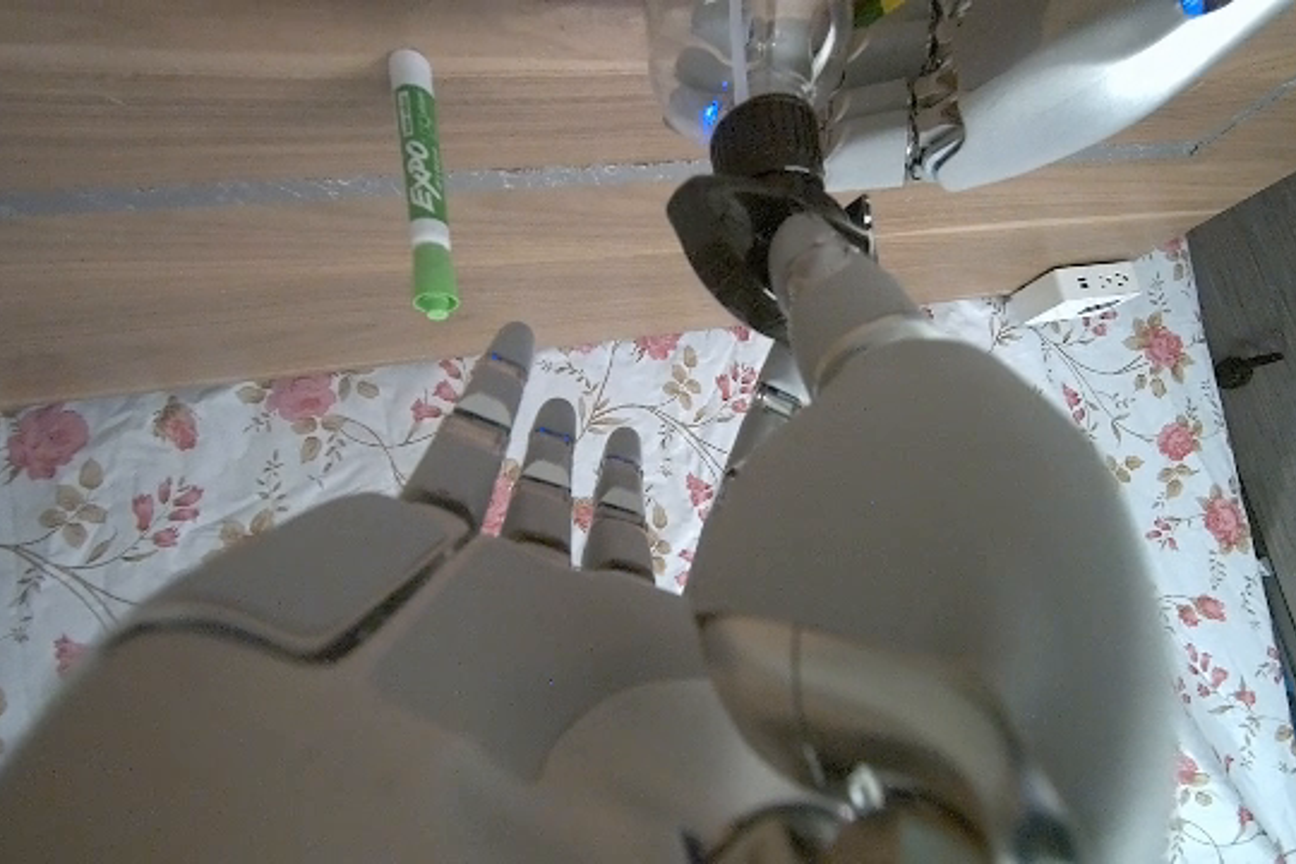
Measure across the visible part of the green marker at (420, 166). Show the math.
Physical size ≈ 12.2 cm
Edges: (409, 51), (437, 320)
Apparent size = √((437 - 409)² + (320 - 51)²) = 270 px
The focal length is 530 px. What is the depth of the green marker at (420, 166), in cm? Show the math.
Distance from the camera = focal length · physical size / apparent size = 530 · 12.2 / 270 = 23.9 cm
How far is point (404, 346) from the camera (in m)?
0.515
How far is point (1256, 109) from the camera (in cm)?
45.4
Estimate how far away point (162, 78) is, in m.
0.237
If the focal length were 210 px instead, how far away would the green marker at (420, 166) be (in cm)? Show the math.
Distance from the camera = focal length · physical size / apparent size = 210 · 12.2 / 270 = 9.5 cm
